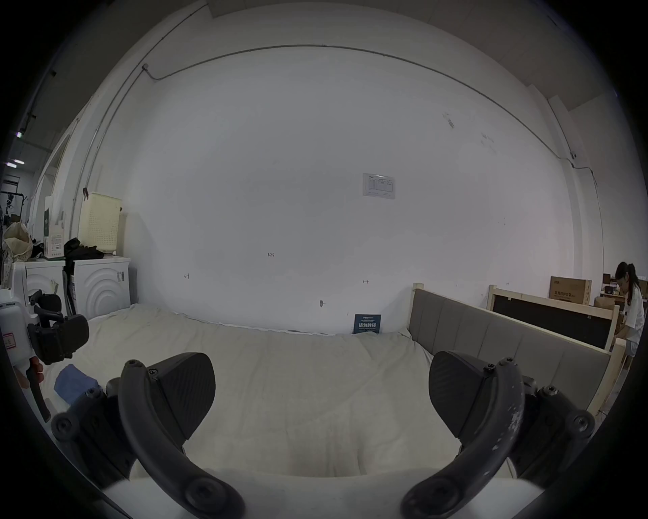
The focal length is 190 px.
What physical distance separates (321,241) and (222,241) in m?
0.65

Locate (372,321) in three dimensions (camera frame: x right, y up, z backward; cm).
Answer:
(31.5, -40.0, -118.7)

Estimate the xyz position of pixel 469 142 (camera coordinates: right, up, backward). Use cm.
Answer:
(135.3, 109.4, -121.1)

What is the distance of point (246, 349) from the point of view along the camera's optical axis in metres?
0.78

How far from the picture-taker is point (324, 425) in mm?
397

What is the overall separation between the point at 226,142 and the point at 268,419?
1.59m

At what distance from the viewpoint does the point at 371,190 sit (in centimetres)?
117.8

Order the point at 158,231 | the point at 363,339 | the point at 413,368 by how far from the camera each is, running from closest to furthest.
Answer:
the point at 413,368
the point at 363,339
the point at 158,231

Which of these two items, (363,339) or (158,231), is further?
(158,231)

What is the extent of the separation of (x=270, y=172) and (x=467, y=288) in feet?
5.50

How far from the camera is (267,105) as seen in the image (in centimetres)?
111.8

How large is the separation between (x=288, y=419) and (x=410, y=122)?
6.240ft

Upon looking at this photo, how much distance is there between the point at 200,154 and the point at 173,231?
0.61m

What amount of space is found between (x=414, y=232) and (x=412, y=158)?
22.02 inches

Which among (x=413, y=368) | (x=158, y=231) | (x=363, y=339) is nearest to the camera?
(x=413, y=368)

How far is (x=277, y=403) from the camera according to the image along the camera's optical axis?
18.45 inches

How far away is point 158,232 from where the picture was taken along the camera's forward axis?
1121 mm

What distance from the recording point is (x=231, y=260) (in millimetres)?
1146

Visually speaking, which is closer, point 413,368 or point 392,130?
point 413,368

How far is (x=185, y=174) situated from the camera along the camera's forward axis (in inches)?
43.78

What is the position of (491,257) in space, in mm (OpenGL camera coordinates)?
(1417, 24, -1222)

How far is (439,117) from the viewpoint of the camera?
3.913 ft
